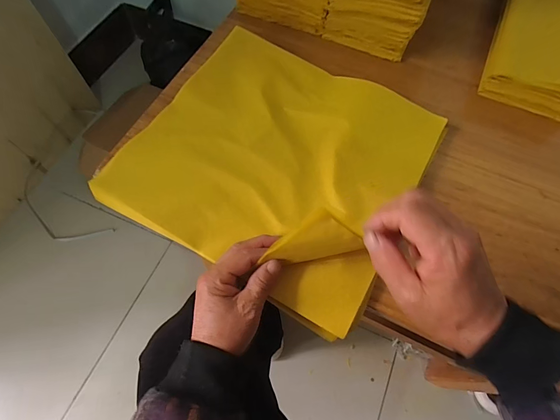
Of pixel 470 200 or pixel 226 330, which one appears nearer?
pixel 226 330

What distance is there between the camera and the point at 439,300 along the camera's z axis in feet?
0.71

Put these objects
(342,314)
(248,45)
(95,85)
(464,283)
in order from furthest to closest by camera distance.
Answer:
(95,85), (248,45), (342,314), (464,283)

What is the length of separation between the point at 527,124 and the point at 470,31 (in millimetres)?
179

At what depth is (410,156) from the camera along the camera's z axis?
0.39m

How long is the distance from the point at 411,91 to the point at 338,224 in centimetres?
28.3

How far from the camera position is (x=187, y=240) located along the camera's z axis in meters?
0.34

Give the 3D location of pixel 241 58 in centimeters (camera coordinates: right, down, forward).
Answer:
(-5.1, -19.9, 43.9)

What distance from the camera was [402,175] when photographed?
378 mm

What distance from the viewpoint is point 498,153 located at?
418 mm

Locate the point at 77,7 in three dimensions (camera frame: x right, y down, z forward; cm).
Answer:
(-57.3, -57.3, 94.4)

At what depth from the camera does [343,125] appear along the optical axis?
40.0 centimetres

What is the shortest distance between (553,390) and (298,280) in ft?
0.66

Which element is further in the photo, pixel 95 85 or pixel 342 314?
pixel 95 85

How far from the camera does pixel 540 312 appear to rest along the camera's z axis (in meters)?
0.34

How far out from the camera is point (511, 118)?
443mm

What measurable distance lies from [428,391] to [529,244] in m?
0.47

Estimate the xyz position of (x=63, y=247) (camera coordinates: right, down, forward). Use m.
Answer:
(-0.553, 0.095, 0.851)

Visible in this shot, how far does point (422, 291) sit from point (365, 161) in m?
0.19

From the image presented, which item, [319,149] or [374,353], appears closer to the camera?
[319,149]

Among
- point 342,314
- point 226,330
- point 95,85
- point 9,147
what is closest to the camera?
point 226,330

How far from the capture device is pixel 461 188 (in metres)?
0.39

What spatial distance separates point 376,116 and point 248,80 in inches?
6.64
